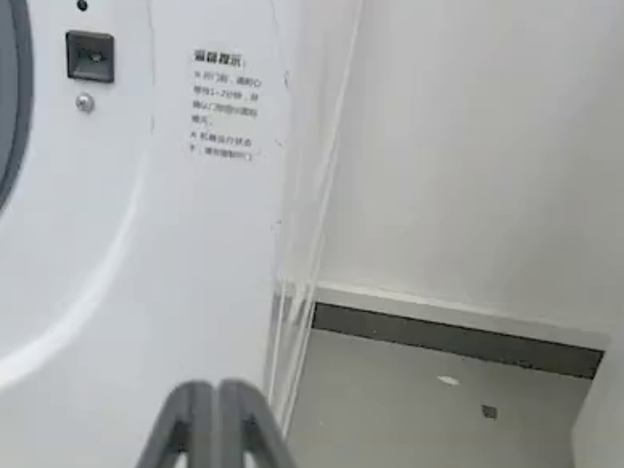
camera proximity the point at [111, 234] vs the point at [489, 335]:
point at [111, 234]
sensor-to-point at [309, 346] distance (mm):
1029
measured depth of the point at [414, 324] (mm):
1023
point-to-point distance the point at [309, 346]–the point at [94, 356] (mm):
613
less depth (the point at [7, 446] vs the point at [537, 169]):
point at [7, 446]
